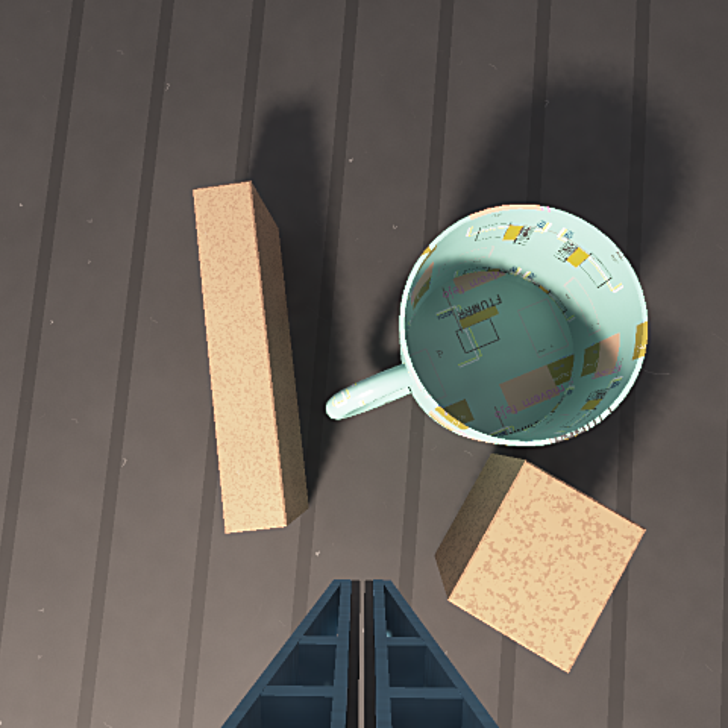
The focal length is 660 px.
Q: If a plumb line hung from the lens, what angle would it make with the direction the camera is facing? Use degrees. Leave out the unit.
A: 7
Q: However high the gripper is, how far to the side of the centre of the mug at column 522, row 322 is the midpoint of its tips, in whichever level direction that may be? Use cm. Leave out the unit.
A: 8.8
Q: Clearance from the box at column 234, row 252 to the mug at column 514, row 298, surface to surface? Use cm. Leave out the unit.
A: 2.1
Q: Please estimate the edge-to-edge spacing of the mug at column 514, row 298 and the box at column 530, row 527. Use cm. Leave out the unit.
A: 0.5
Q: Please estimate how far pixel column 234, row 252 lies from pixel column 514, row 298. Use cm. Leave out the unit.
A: 15.3
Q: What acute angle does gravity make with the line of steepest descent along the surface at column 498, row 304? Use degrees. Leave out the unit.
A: 90
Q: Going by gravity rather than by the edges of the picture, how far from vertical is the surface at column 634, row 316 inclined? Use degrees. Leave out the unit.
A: 1
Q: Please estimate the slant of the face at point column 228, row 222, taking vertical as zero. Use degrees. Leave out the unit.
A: 90
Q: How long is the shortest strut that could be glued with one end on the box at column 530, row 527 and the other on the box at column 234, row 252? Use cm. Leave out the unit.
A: 7.1
